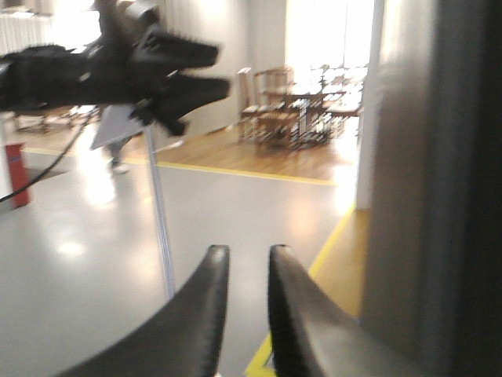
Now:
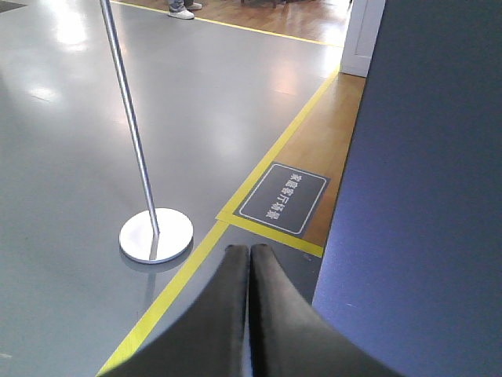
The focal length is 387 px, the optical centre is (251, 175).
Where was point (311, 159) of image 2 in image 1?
[338, 298]
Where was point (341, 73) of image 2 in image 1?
[356, 210]
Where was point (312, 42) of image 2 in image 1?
[325, 184]
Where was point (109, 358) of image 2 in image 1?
out of view
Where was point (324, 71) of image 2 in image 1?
[339, 209]
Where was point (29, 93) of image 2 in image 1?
[63, 252]
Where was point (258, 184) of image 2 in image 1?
hidden
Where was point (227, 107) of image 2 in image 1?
[250, 251]
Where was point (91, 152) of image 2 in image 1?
[119, 306]
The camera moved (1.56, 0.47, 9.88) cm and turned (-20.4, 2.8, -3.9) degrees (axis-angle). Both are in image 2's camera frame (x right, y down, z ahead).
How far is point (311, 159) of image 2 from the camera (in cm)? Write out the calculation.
Match in image 1: (338, 298)
Lens distortion: small
With the camera's turn undone = (338, 298) rotated by (20.4, -2.8, 3.9) degrees = (311, 161)
Shift in y = 161 - 159 = 2 px, too small to triangulate
Depth by eye ≈ 203.7 cm
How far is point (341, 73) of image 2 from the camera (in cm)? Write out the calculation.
Match in image 1: (356, 210)
Lens distortion: small
With the camera's turn undone = (356, 210) rotated by (20.4, -2.8, 3.9) degrees = (341, 77)
Shift in y = 77 - 73 = 4 px, too small to triangulate
Depth by eye ≈ 300.9 cm
